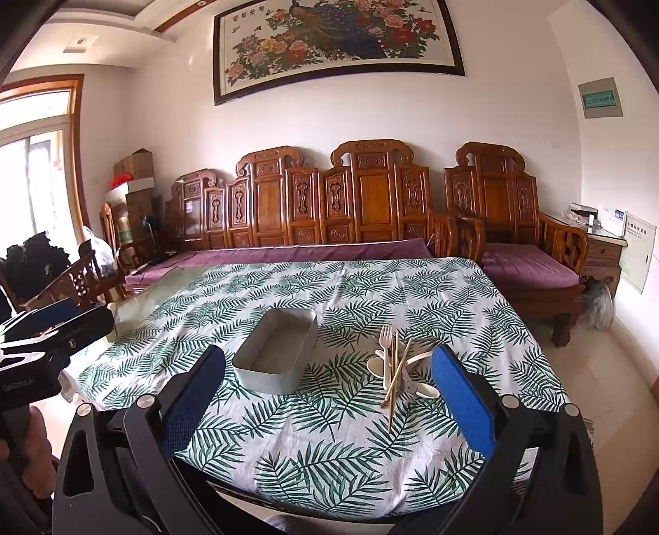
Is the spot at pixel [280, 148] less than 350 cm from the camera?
Yes.
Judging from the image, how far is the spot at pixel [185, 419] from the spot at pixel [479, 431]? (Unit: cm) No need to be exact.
10 cm.
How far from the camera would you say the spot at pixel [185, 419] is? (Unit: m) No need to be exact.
0.07 m.
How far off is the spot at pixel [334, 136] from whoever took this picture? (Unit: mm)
1473 mm.
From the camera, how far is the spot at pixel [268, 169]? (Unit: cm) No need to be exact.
160 cm.
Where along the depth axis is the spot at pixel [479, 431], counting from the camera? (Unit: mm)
63 mm.
